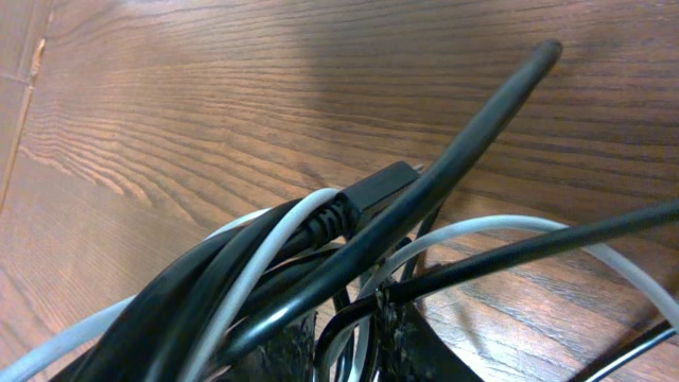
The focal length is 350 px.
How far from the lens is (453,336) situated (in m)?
0.160

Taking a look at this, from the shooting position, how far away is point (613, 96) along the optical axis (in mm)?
139

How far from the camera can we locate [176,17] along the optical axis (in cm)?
35.9

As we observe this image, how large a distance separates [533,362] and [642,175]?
0.280ft

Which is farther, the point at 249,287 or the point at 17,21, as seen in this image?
the point at 17,21

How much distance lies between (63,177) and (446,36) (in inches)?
20.89

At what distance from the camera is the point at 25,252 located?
512 mm

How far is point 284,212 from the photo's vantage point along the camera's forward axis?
8.8 cm

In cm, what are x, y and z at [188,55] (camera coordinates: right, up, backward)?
(-14.4, 13.0, -33.3)

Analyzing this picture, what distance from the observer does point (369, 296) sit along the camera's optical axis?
8.5 cm

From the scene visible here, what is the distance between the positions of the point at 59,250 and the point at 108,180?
14.0 centimetres

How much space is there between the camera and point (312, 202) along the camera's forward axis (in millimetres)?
92

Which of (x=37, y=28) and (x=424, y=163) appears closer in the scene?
(x=424, y=163)

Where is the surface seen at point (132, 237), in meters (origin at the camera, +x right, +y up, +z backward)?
(-0.203, -0.048, -0.340)

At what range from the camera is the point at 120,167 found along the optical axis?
0.379 m

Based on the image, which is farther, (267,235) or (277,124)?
(277,124)

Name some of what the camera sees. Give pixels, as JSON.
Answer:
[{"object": "black strand", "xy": [467, 138]}]

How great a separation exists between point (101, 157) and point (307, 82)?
0.318 meters
